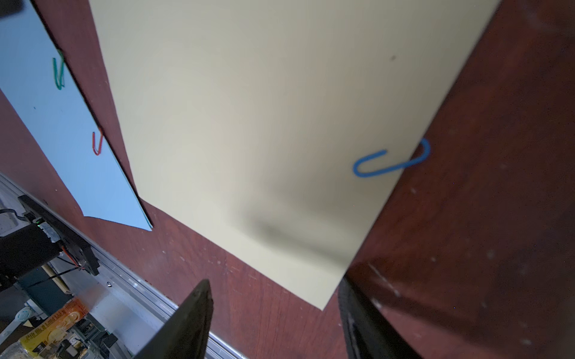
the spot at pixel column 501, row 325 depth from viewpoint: 7.1 centimeters
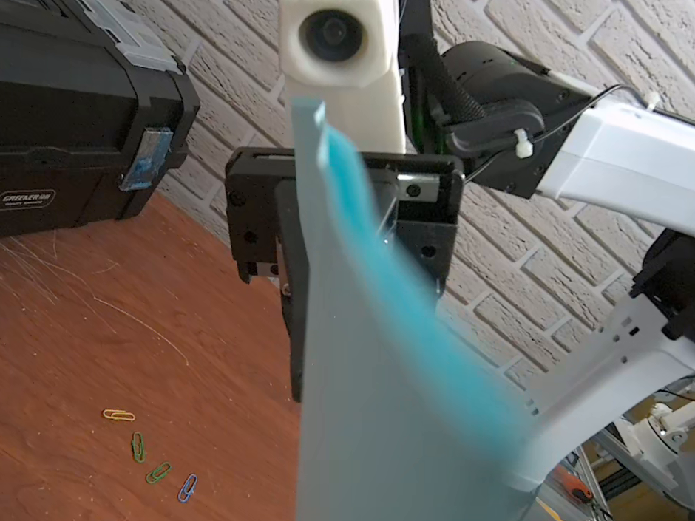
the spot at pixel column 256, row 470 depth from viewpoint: 46.4 centimeters
